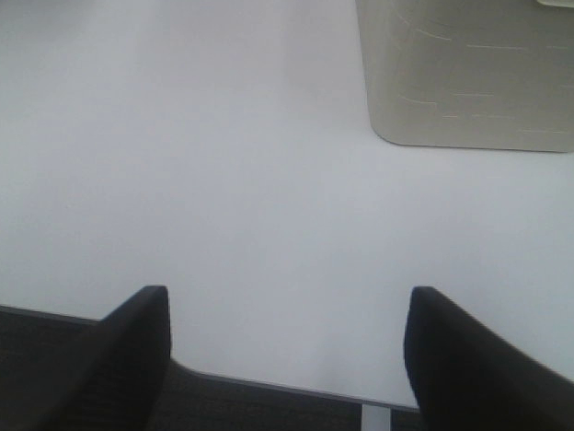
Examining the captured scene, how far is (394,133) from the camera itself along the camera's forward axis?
1.368 feet

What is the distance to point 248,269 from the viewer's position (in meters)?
0.358

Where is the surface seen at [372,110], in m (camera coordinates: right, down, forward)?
(0.079, -0.097, 0.422)

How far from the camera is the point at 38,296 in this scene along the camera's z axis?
342 mm

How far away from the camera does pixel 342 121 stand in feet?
1.479

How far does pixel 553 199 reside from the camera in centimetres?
40.3

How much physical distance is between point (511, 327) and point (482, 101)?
6.76 inches

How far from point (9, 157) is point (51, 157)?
3.6 centimetres

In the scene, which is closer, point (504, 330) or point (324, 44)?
point (504, 330)

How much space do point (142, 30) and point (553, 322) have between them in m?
0.489

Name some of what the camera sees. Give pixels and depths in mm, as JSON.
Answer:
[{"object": "white table", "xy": [269, 160], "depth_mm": 421}]

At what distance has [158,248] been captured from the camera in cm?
36.8

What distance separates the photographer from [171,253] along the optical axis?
365 millimetres

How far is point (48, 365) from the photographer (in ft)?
0.263

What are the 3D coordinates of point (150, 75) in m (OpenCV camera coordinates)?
(-0.141, -0.144, 0.474)

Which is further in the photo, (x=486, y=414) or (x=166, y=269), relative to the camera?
(x=166, y=269)

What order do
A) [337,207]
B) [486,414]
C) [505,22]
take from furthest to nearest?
[337,207] > [505,22] > [486,414]

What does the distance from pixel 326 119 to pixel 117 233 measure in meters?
0.221
